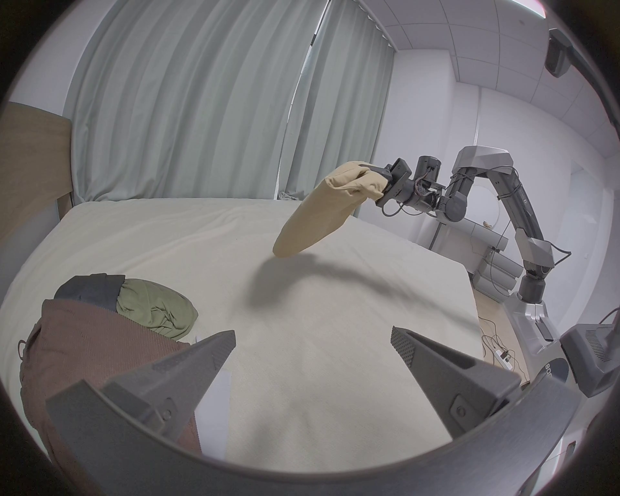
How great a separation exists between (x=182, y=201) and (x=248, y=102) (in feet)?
2.536

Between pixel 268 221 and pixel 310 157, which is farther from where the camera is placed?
pixel 310 157

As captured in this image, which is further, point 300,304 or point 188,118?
point 188,118

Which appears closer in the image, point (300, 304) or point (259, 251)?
point (300, 304)

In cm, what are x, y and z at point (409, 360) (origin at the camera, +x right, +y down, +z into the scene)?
(5.5, 6.2, 7.3)

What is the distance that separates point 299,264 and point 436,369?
16.55 inches

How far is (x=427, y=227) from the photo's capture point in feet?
6.716

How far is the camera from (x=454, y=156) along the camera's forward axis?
1.611 m

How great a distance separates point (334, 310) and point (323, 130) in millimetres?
1566

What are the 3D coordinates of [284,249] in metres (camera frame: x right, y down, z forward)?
(-0.045, 0.002, 0.287)

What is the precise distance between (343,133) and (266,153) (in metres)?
0.947

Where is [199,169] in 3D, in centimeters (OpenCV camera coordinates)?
(-71.0, -50.6, 89.3)

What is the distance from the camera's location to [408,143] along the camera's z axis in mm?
1692

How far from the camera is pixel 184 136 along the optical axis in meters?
0.730

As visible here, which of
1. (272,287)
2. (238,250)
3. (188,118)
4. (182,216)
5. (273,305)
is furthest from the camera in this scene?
(188,118)

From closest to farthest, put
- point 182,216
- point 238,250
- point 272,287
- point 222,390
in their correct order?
1. point 222,390
2. point 272,287
3. point 238,250
4. point 182,216

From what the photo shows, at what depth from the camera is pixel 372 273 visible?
1.669 ft

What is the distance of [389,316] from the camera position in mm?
342

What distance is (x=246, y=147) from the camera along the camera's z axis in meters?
1.027

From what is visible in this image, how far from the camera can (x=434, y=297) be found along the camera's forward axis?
17.62 inches

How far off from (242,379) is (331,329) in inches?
6.68

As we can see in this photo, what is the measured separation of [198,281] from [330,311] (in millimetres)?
280

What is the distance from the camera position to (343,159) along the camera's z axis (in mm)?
1672
